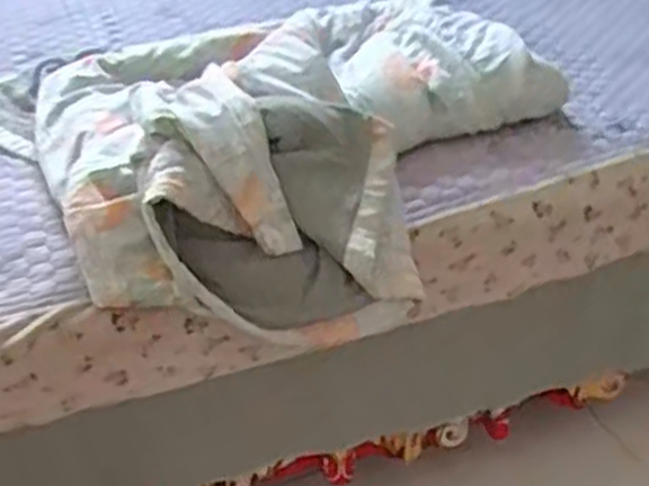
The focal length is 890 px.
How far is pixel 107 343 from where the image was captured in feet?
3.786

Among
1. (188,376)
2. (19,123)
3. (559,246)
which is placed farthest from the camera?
(19,123)

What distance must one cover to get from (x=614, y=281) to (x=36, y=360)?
922 millimetres

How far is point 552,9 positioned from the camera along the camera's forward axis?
1.755 metres

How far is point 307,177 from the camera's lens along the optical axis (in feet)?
3.882

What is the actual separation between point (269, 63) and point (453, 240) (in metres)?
0.368

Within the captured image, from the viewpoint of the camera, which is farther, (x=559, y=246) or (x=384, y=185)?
(x=559, y=246)

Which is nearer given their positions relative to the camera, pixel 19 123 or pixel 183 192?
pixel 183 192

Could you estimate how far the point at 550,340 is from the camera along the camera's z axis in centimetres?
156.9

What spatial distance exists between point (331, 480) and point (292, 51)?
27.29 inches

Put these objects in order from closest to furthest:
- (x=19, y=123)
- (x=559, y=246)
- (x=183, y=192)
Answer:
(x=183, y=192)
(x=559, y=246)
(x=19, y=123)

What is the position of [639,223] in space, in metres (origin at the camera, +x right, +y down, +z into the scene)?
(0.496, -0.031, 1.406)

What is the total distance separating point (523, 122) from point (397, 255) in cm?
40.4

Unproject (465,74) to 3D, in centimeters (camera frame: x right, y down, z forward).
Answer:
(22.1, -26.4, 140.4)

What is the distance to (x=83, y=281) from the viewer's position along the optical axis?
1154 mm

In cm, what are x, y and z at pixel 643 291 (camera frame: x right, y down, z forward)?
(54.6, 8.4, 152.1)

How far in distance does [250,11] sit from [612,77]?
71.1 centimetres

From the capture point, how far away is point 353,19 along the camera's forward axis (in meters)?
1.525

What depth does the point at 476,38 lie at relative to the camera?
1.423 metres

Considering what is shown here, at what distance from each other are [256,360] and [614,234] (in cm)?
59.9

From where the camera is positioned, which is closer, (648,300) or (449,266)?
(449,266)

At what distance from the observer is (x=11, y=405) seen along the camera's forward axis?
1.151m

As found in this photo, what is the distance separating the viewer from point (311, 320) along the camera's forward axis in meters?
1.186
